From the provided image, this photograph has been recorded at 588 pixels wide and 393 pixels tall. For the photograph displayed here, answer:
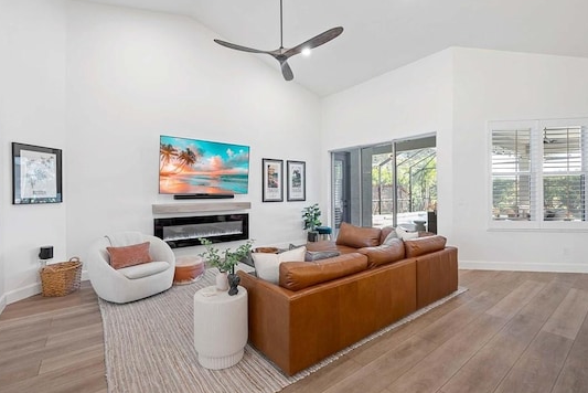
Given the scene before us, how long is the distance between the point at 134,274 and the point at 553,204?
6360mm

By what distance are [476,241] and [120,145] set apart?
609 centimetres

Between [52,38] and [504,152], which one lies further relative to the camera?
[504,152]

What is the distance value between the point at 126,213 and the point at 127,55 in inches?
101

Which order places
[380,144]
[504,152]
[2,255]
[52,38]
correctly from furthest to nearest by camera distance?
[380,144] > [504,152] > [52,38] > [2,255]

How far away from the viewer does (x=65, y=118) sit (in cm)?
386

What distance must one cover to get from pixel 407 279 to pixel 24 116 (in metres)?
4.99

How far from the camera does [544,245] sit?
4.63 meters

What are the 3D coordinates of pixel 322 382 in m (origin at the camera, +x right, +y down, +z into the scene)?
(0.20, 1.31, 1.94)

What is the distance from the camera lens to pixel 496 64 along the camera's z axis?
4.70 meters

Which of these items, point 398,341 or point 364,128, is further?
point 364,128

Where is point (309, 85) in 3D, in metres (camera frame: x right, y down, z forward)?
(0.36, -2.69, 6.70)

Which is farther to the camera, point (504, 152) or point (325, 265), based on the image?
point (504, 152)

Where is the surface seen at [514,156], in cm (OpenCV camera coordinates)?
(369, -67, 477)

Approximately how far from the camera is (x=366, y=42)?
192 inches

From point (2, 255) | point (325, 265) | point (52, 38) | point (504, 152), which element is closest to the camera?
point (325, 265)

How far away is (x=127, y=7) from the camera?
4355 mm

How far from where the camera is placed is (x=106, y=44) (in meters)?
4.20

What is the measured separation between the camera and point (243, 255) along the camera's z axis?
2.25 meters

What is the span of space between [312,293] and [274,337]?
45 cm

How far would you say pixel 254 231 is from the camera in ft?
19.4

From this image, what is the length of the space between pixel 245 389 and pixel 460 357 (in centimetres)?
173

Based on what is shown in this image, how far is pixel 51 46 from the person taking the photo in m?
3.70
